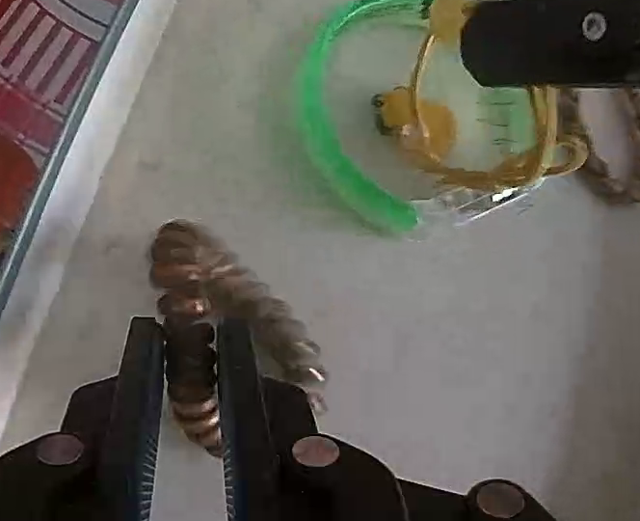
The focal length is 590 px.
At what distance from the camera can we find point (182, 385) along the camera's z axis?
12.6 cm

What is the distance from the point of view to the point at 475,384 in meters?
0.160

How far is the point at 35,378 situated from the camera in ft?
0.444

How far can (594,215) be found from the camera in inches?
7.08

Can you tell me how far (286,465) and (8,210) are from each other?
4.24 inches

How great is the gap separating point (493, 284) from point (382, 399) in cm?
4.6

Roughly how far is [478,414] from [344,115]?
91 mm

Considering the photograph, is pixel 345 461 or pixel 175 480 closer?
pixel 345 461

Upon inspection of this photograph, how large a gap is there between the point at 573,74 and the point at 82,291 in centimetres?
12.5

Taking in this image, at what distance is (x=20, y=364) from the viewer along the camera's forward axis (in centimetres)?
13.0

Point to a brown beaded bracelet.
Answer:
(214, 295)

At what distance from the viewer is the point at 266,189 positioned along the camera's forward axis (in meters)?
0.158

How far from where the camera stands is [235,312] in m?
0.139

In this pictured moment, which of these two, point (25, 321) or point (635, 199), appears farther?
point (635, 199)

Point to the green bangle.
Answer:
(320, 113)

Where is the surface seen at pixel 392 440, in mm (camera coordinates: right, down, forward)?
(20, 47, 152)

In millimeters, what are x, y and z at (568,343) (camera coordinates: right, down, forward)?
(76, 27, 170)

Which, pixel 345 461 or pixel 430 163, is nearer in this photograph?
pixel 345 461

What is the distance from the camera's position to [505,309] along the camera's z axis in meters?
0.166
